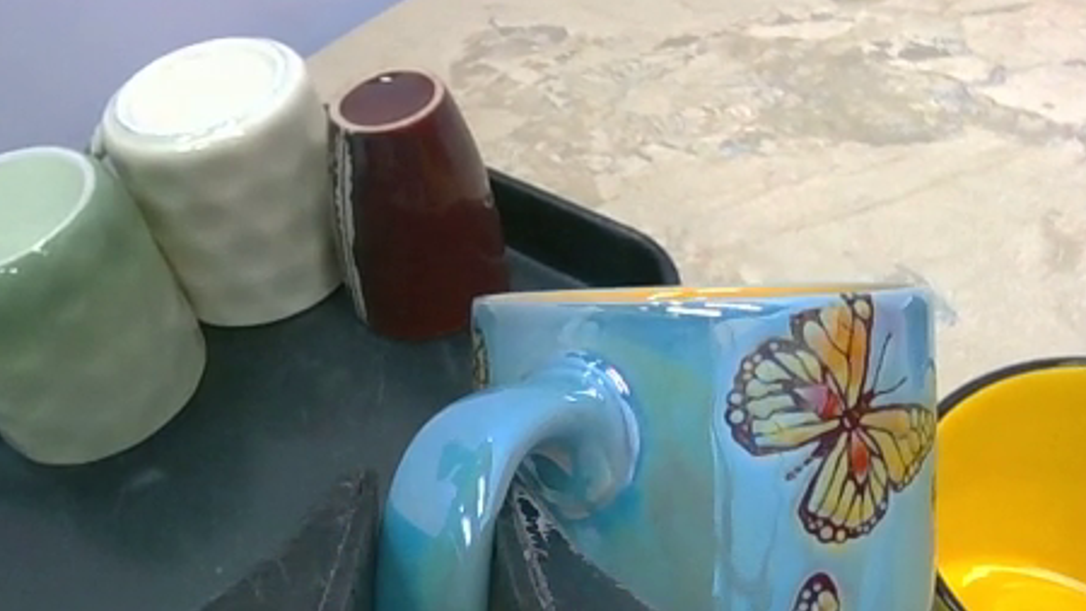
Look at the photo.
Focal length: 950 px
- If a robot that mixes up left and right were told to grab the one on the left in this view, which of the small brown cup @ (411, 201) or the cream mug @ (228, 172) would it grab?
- the small brown cup
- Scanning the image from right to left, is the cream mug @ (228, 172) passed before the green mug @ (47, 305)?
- yes
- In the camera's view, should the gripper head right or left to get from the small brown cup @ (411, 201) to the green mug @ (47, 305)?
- left
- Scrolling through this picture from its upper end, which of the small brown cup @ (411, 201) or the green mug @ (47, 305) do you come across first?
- the small brown cup
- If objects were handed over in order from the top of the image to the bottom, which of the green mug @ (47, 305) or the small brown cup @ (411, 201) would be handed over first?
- the small brown cup
